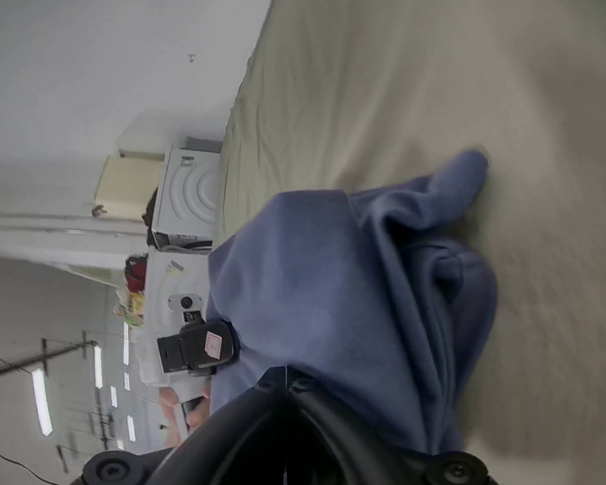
Prompt: Depth estimate for the point at column 207, row 332, please.
Response: ~19.3 cm.

Prompt: Estimate depth: the point at column 115, row 138.
Response: ~129.8 cm.

Prompt: Work out which of the point at column 420, row 318 and the point at column 116, row 78 is closer to the camera.
Response: The point at column 420, row 318.

